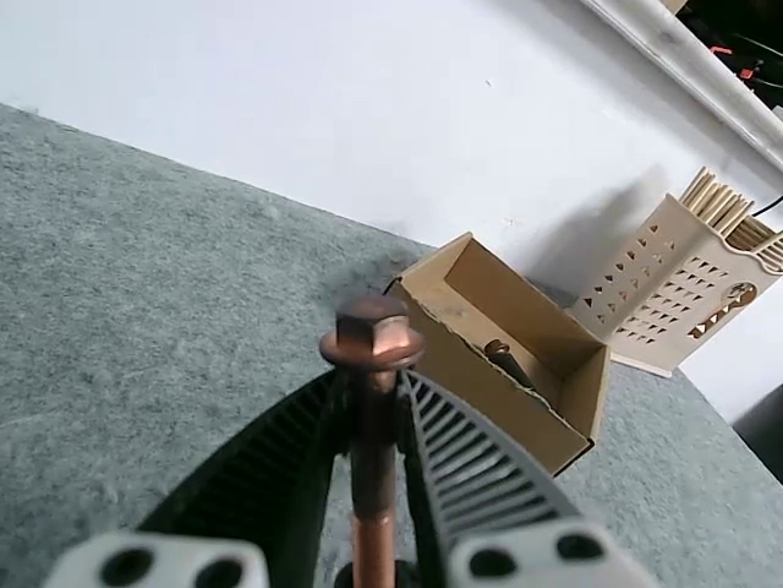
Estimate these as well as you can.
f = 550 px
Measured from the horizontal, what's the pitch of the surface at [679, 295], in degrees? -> 88
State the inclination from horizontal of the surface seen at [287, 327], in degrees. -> 0
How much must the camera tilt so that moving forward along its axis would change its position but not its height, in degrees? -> 28
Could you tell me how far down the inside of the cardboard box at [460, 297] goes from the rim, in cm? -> 4.6
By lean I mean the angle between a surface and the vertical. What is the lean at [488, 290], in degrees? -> 2
